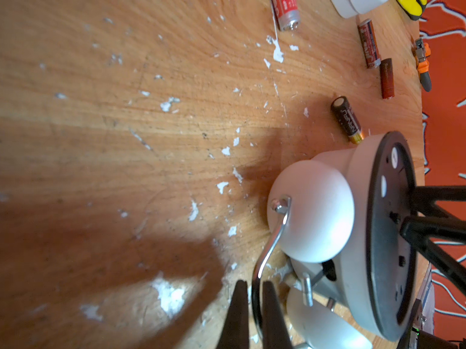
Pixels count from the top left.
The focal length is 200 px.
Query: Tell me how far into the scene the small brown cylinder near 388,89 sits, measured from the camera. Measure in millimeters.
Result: 280 mm.
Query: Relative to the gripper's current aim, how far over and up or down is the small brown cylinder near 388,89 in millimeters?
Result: Right: 174 mm; up: 61 mm.
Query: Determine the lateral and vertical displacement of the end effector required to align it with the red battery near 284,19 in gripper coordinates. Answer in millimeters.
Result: Right: 15 mm; up: 112 mm.
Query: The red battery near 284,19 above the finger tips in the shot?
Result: Yes.
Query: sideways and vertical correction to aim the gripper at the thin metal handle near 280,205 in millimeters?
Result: Right: 10 mm; up: 31 mm.
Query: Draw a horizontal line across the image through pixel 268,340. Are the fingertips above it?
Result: Yes.
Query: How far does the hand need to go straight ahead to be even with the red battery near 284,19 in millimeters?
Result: 95 mm.
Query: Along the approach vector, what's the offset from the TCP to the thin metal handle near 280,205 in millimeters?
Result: 21 mm.
